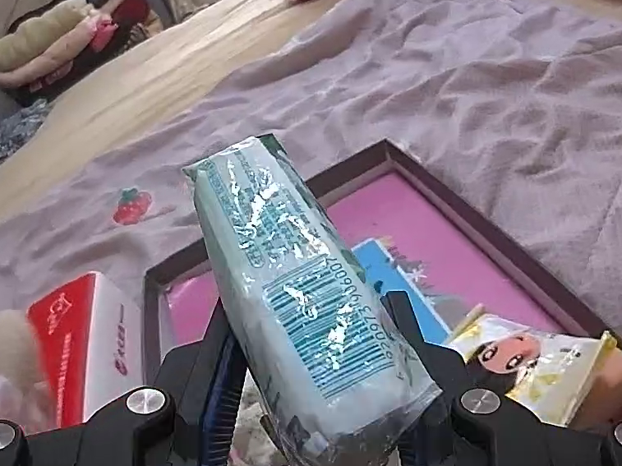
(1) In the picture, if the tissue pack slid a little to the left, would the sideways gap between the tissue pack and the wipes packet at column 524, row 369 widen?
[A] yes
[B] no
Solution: A
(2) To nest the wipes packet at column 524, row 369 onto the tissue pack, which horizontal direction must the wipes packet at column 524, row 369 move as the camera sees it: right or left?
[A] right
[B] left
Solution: B
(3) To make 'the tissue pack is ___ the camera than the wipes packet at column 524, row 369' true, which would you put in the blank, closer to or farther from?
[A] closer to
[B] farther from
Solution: A
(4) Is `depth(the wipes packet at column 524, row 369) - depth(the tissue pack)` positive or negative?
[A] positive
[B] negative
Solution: A
